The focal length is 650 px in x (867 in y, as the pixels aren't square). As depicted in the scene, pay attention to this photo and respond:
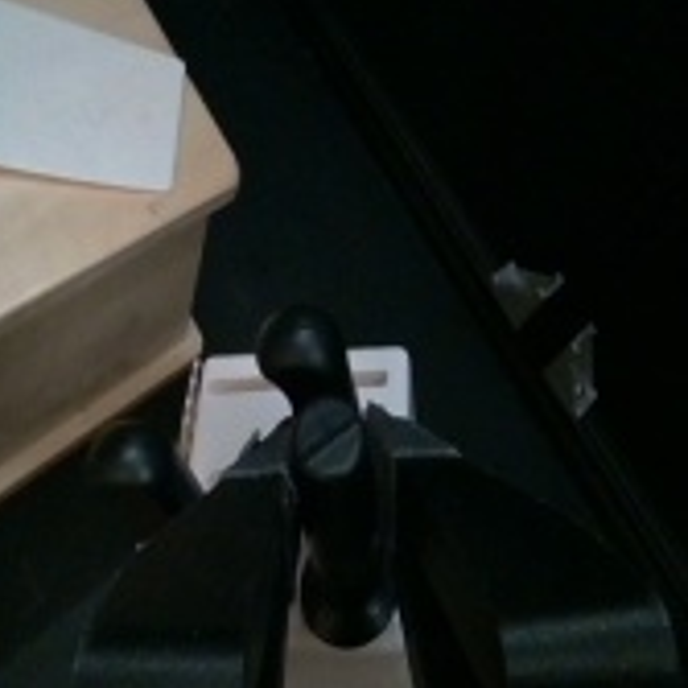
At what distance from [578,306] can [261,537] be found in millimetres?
265

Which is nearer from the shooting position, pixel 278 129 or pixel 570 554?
pixel 570 554

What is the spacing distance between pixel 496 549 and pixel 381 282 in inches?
10.50

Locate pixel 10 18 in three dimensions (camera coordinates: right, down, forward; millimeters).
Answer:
(-114, -84, 215)

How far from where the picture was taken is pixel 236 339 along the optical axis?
311 millimetres

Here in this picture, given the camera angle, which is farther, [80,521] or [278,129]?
[278,129]

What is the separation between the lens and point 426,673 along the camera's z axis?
0.363ft

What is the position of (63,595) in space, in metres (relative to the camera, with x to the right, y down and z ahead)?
(-0.112, 0.075, 0.250)

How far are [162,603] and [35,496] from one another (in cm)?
21.5

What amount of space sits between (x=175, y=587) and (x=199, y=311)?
9.41 inches

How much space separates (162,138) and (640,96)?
189 millimetres

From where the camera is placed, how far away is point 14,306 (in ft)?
0.612

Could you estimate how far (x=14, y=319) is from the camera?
189 millimetres

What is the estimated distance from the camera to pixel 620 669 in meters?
0.072

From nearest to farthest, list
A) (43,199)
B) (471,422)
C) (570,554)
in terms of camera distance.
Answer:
(570,554) < (43,199) < (471,422)

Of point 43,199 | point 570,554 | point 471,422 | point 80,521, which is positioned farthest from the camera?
point 471,422

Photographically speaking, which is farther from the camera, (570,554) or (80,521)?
(80,521)

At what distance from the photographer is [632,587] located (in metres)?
0.077

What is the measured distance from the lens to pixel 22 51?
21.3 cm

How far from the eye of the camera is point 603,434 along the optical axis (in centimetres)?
33.6

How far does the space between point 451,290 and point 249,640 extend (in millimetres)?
302

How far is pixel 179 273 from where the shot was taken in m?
0.255

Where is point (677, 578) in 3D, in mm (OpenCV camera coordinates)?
(164, 87, 324)
